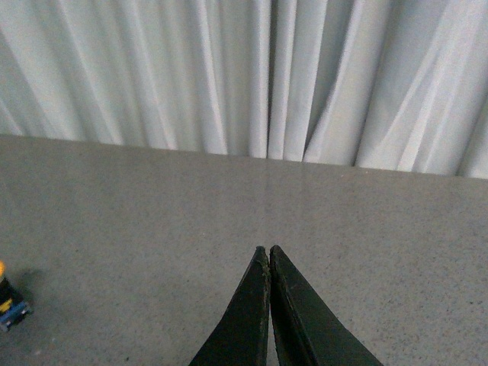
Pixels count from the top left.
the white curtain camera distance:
18.7 inches.
